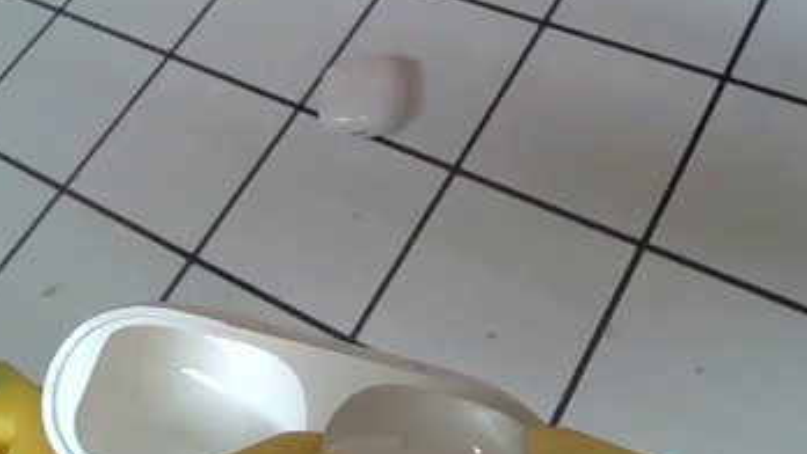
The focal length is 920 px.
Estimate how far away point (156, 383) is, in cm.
10.6
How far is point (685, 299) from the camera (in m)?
0.398
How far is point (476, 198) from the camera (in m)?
0.449
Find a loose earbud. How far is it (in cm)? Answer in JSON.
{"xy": [367, 96], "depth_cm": 49.0}
